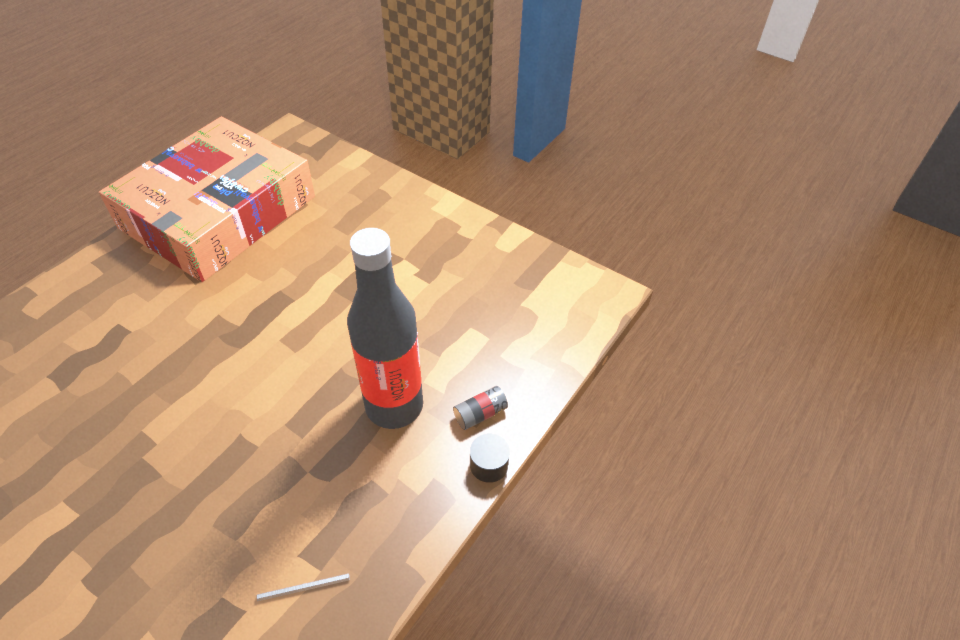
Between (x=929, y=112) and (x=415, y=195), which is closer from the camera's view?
(x=415, y=195)

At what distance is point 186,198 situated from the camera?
32.13 inches

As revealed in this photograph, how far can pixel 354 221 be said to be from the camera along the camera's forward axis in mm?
883

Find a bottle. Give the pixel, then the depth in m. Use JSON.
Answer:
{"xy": [383, 335], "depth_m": 0.581}

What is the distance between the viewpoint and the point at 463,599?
4.761ft

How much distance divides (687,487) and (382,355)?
122.5 cm

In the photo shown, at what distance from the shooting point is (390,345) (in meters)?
0.589

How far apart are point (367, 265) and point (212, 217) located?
1.157ft

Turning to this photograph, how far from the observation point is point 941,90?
8.852 ft

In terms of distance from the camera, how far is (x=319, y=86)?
2650 mm

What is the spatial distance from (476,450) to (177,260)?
434mm

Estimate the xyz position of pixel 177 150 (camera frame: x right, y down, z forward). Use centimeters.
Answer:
(-38.2, -21.4, 87.3)

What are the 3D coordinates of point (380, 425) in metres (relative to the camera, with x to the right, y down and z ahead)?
(-0.099, 0.105, 0.692)

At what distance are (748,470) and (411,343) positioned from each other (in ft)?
4.264

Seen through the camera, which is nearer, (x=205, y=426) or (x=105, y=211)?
(x=205, y=426)

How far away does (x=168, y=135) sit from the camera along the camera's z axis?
8.012 ft

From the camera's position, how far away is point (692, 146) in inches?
96.36

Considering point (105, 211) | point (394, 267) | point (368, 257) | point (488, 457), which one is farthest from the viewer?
point (105, 211)
